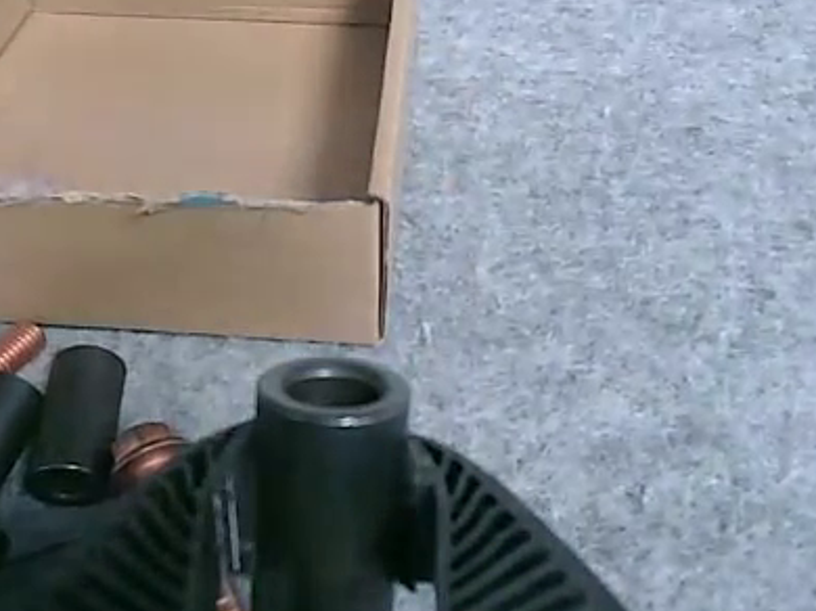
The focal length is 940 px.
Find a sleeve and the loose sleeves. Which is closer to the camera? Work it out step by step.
Sleeve: pixel (308, 547), depth ≈ 11.7 cm
Loose sleeves: pixel (74, 423), depth ≈ 21.3 cm
Depths: 11.7 < 21.3
Closer to the camera: sleeve
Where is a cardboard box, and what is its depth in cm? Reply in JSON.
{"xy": [78, 262], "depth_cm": 22.5}
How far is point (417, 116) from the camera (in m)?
0.311
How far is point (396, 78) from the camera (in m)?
0.238
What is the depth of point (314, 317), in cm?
23.5
